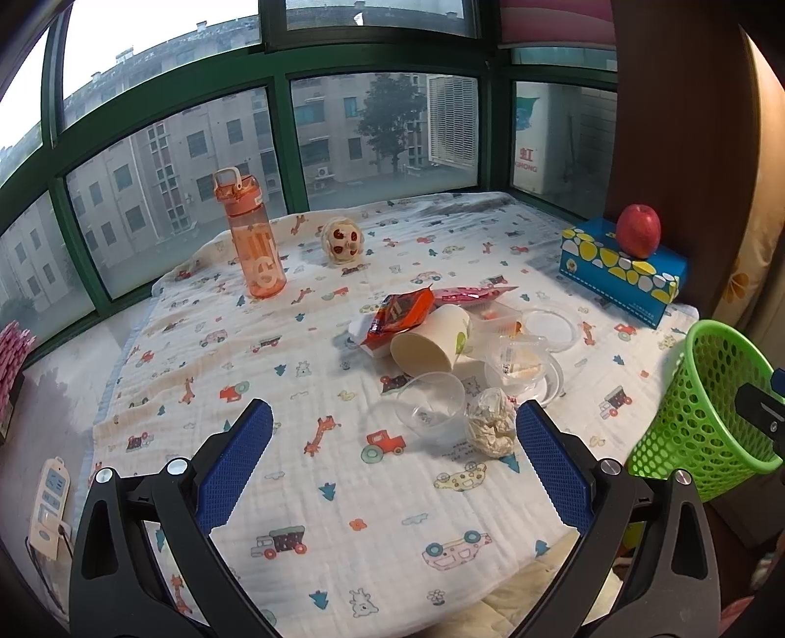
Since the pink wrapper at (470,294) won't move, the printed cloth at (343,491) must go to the right in the image to meet it.
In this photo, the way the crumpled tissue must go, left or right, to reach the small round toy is left.
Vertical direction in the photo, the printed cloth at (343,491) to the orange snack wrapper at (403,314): up.
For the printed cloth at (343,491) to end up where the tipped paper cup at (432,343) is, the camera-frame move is 3.4 in right, 5.2 in up and 2.4 in forward.
